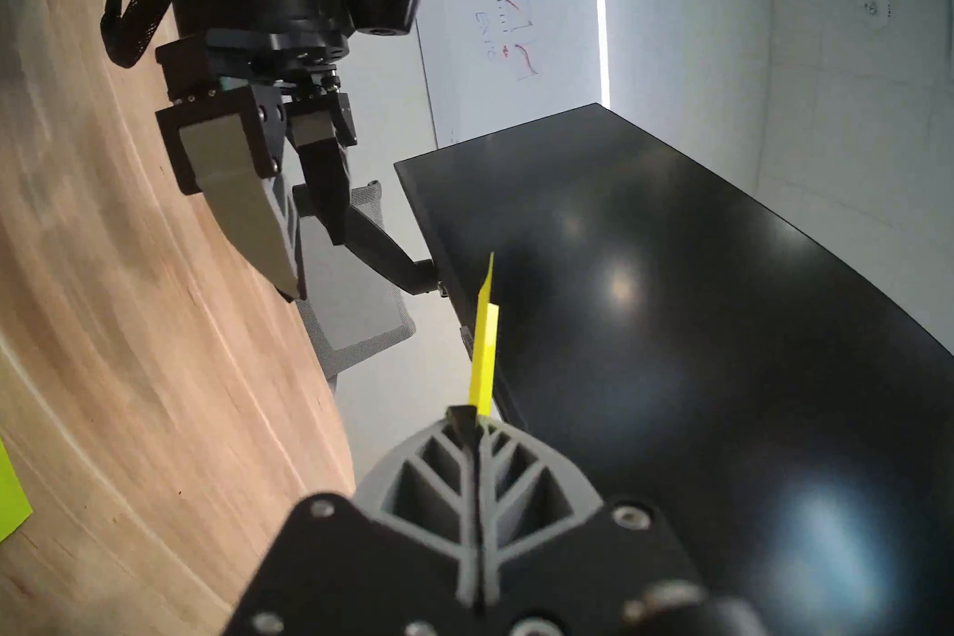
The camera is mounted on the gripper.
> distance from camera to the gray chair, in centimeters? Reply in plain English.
120.3 centimeters or so.
